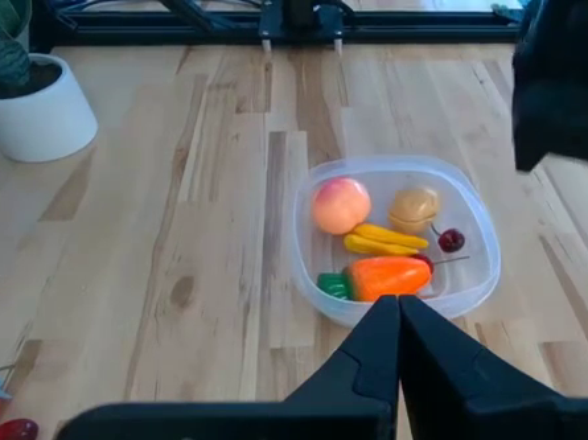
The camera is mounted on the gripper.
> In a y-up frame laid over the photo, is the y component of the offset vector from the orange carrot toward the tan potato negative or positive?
positive
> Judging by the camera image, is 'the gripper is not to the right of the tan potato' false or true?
true
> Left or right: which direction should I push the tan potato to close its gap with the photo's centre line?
left
